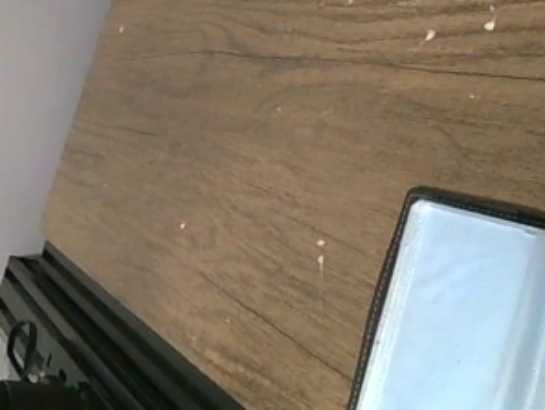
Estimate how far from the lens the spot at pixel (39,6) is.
The depth is 70.8 cm.

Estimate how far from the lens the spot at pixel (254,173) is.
The depth is 41.0 cm.

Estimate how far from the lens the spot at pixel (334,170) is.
The depth is 35.3 cm.

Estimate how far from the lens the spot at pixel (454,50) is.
The depth is 30.6 cm.

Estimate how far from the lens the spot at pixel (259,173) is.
The depth is 40.6 cm.

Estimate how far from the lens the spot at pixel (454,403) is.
The depth is 25.7 cm.

